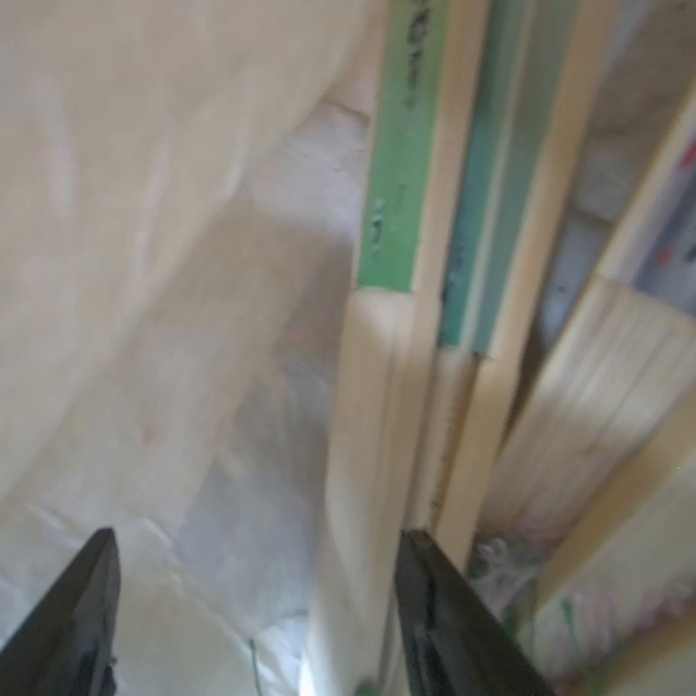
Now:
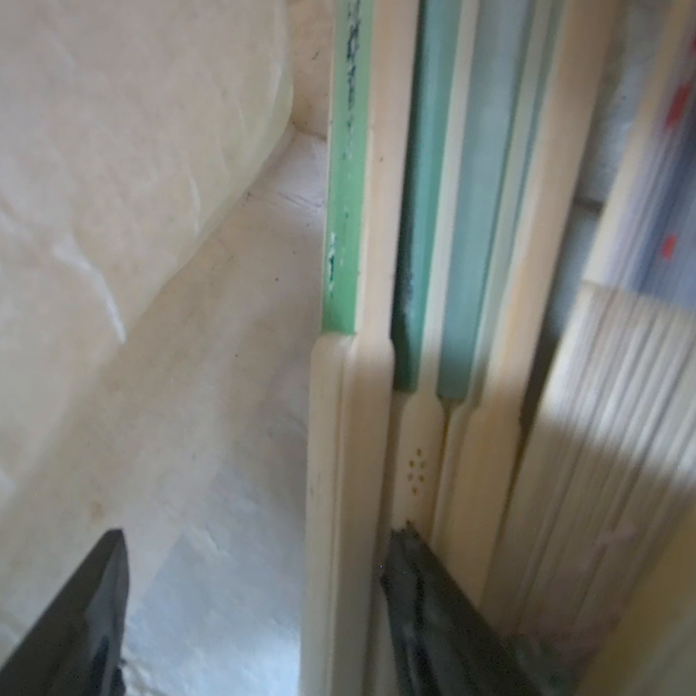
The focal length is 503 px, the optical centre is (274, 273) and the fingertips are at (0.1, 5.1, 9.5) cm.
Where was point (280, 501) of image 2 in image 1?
[293, 431]
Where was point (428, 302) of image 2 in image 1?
[475, 273]
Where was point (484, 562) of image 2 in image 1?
[484, 478]
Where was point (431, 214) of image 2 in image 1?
[482, 199]
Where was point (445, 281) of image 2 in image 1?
[488, 256]
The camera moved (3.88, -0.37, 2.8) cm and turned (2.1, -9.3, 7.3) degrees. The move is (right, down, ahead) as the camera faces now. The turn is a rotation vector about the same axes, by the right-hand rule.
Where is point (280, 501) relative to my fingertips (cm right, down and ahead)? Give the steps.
Same point in image 1: (293, 431)
Lens distortion: small
Corrected for the turn = (293, 431) rotated by (-2.1, 9.3, -7.3) degrees = (399, 446)
Shift in x = 399 - 280 = 119 px
Pixels from centre = 399 - 274 = 125 px
Depth = (focal length * move right - pixels from centre * move ahead) / shift = (503 * 3.88 - 125 * 2.8) / 119 = (1951.64 - 350) / 119 = 1601.64 / 119 = 13.5 cm
Right of the camera ≈ 0.1 cm
Down from the camera ≈ 5.7 cm
Offset = (right, down, depth) - fingertips = (0.1, 5.7, 13.5) - (0.1, 5.1, 9.5) = (0.0, 0.6, 4.0) cm
Between the fingers? no
